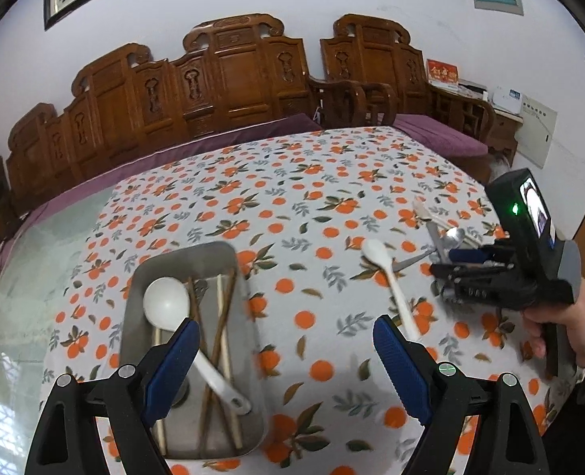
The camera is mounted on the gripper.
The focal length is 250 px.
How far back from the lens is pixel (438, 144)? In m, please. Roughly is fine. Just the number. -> 0.84
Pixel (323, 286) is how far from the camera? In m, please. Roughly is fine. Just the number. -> 0.27
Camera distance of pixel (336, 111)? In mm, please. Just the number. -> 894
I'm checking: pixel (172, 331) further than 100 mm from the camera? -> yes
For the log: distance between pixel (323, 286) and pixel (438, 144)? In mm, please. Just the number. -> 915
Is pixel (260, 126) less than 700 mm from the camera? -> no
